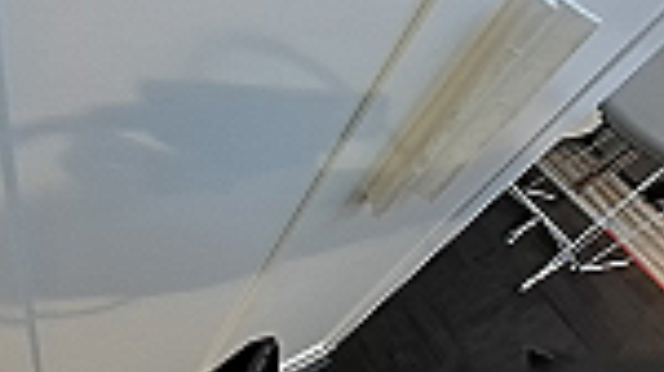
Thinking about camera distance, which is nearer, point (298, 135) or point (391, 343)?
point (298, 135)

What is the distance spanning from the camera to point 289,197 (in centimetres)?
32.1

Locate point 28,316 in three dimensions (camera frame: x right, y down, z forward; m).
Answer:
(-0.190, 0.082, 0.245)

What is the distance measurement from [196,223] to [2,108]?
144mm

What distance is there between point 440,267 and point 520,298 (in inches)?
15.26

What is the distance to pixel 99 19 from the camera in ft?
0.465

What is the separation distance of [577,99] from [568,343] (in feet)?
4.898

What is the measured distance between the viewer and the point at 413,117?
1.053ft

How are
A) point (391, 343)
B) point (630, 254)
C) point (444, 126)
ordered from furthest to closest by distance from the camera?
1. point (630, 254)
2. point (391, 343)
3. point (444, 126)

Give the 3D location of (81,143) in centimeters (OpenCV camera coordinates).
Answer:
(-11.1, -1.9, 17.5)

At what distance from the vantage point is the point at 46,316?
257 millimetres

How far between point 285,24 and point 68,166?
120 mm

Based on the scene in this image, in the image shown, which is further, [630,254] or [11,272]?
[630,254]

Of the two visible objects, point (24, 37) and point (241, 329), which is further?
point (241, 329)

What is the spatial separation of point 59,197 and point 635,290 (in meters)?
2.632

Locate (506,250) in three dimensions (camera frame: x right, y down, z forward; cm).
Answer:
(82.7, 30.4, 188.4)

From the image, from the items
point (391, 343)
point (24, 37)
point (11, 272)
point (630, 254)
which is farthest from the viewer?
point (630, 254)

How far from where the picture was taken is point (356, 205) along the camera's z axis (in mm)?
413

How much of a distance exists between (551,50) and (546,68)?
0.019 metres

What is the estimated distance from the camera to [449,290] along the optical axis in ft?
5.161

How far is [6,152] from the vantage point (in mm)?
158

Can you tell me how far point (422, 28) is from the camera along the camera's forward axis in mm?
249

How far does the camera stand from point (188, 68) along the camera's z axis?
178 mm
